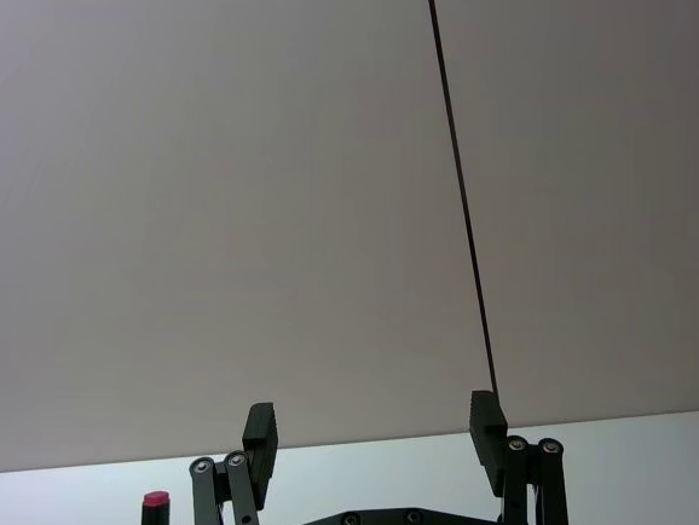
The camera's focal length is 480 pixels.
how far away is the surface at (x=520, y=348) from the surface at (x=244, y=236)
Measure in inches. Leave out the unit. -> 10.9
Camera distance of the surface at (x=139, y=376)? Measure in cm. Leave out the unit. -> 53.1
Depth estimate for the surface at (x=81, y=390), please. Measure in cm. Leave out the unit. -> 55.3
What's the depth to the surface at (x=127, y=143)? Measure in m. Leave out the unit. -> 0.430
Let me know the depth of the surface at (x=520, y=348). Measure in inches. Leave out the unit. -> 17.3
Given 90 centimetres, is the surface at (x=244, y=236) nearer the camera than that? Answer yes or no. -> yes
